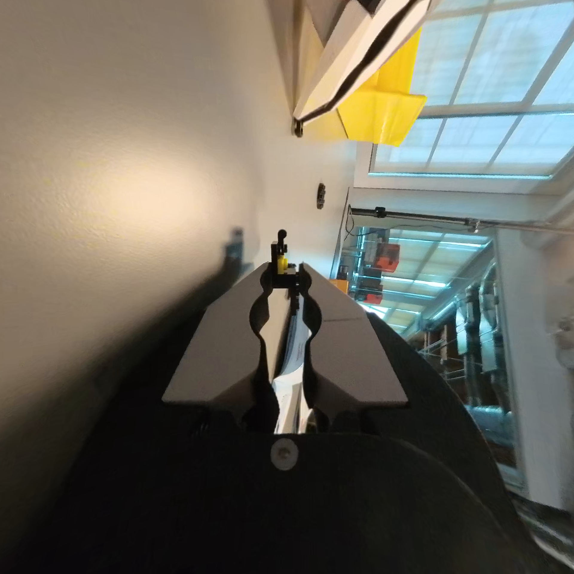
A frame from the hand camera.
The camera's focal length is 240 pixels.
* **the surface at [497, 1] depth estimate:** 182.2 centimetres.
* **depth reading for the black-and-yellow lego assembly at [279, 264]:** 12.7 centimetres.
* **depth at the surface at [379, 339]:** 8.3 centimetres.
